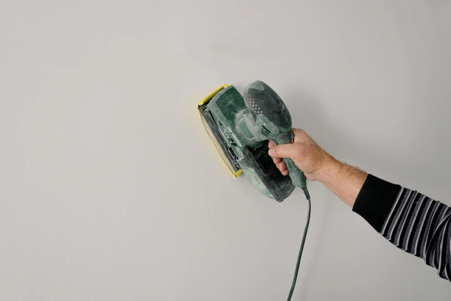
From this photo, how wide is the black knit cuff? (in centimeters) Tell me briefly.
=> Somewhere near 9.2 centimeters.
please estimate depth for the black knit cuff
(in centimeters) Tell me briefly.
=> About 99.3 centimeters.
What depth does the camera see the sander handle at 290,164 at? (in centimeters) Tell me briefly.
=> The camera is 105.8 centimeters from the sander handle at 290,164.
